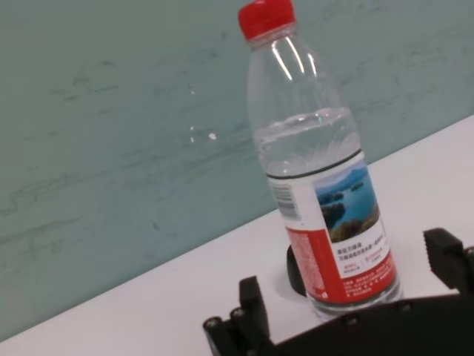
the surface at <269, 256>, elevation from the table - 0mm
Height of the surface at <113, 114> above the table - 187mm
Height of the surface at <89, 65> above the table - 242mm
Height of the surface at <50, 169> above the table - 153mm
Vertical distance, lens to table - 202mm
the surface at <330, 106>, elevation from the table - 160mm
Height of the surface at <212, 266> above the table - 0mm
